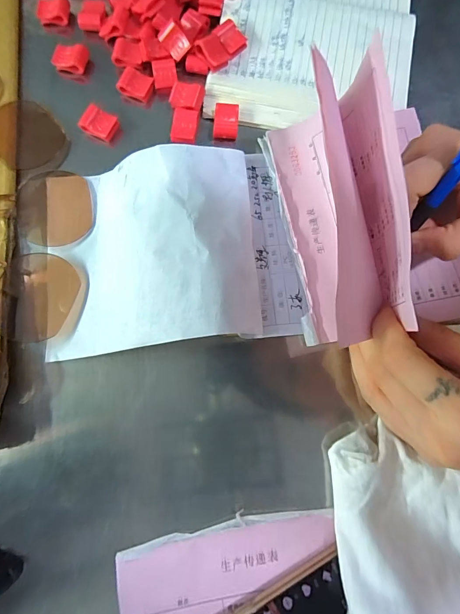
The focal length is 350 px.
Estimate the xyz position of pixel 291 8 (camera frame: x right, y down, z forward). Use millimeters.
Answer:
(55, -269, 287)

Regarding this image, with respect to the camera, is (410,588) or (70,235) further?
(70,235)

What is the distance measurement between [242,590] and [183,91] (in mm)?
358

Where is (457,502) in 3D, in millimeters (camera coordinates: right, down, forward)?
(133, 112, 224)

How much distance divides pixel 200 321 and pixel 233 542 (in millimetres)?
142

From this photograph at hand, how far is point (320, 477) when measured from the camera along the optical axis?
2.248ft

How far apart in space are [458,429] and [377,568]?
96 millimetres

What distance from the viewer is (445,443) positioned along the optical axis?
7.67 inches

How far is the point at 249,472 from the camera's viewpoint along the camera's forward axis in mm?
688

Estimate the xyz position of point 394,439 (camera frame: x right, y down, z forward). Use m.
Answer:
(0.105, 0.083, 0.240)

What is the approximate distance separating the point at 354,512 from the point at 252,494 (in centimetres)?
48.6

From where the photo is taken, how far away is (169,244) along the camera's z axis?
0.23m

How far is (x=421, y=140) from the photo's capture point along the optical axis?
0.23 metres

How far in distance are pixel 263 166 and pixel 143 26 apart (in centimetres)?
16.7

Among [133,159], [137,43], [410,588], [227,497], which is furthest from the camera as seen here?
[227,497]

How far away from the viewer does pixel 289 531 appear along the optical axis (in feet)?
0.79

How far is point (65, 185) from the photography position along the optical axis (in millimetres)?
268

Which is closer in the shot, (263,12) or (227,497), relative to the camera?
(263,12)

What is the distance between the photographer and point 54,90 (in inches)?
11.01

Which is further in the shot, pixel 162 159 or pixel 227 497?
pixel 227 497

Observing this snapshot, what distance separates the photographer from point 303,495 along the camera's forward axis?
0.67m

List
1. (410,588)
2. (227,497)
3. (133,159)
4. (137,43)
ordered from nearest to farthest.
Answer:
(410,588)
(133,159)
(137,43)
(227,497)

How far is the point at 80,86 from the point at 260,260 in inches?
8.85
